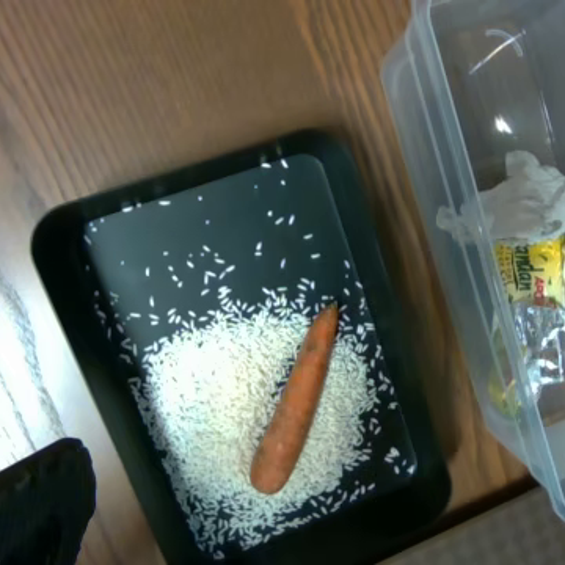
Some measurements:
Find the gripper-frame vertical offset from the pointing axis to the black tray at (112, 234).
4.0cm down.
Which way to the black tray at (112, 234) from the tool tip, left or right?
Left.
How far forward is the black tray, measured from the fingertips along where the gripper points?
22.7cm.
